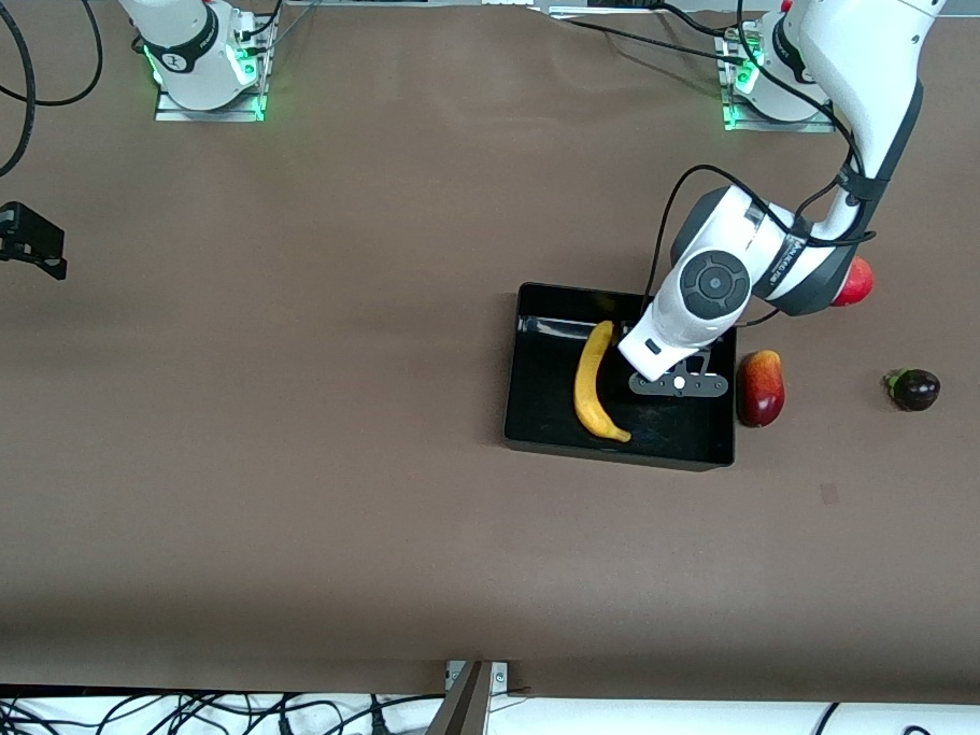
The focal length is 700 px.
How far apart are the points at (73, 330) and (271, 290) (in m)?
0.32
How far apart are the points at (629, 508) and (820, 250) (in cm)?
47.6
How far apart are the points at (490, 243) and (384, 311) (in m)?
0.21
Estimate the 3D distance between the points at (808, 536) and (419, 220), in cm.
78.4
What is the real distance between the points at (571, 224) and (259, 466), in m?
0.64
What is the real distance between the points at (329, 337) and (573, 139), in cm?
55.0
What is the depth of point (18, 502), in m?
1.03
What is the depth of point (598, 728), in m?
0.95
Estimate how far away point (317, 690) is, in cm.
96.5
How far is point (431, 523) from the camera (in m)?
1.03
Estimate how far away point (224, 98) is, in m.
1.26
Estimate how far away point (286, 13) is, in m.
1.33
